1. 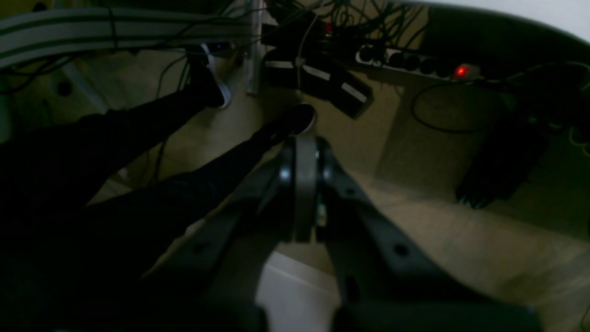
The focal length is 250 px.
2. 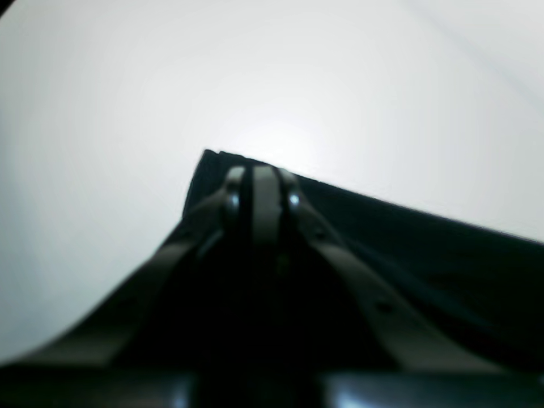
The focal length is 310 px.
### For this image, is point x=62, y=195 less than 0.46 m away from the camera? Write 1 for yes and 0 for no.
1

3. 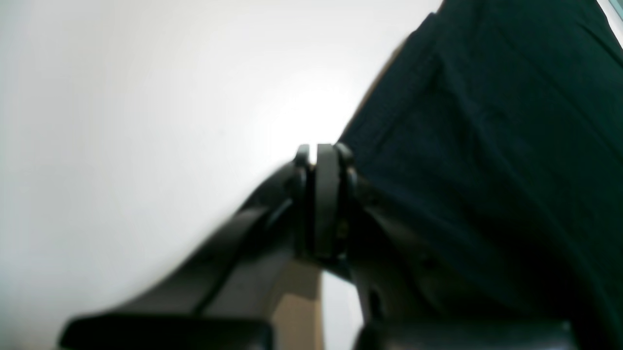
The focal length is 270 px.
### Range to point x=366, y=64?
0.166 m.

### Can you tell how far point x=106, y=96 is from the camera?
0.117 m.

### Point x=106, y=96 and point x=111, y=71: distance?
0.013 m.

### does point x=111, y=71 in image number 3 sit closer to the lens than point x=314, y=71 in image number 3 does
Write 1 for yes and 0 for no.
1

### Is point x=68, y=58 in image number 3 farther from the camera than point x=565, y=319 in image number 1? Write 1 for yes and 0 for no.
0

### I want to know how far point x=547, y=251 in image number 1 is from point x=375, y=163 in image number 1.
0.618 m.

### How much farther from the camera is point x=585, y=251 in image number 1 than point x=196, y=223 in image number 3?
0.649 m.

